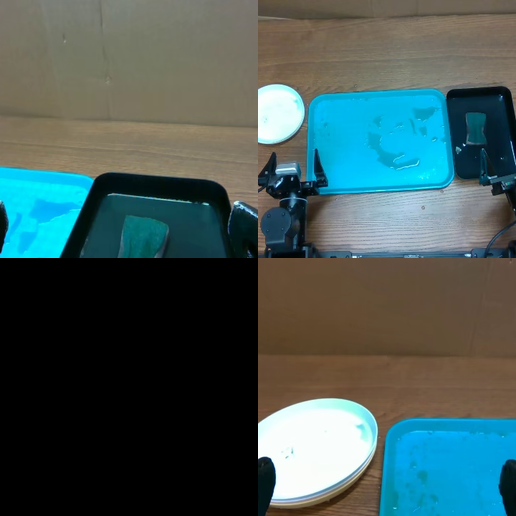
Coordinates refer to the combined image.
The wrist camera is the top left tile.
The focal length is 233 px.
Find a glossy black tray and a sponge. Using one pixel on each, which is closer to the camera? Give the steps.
Glossy black tray: at (104, 194), depth ≈ 36.6 cm
Sponge: at (145, 233), depth ≈ 27.2 cm
Compare the depths: 27.2 < 36.6
Closer to the camera: sponge
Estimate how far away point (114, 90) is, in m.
0.615
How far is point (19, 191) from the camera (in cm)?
39.4
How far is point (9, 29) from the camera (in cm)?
59.9
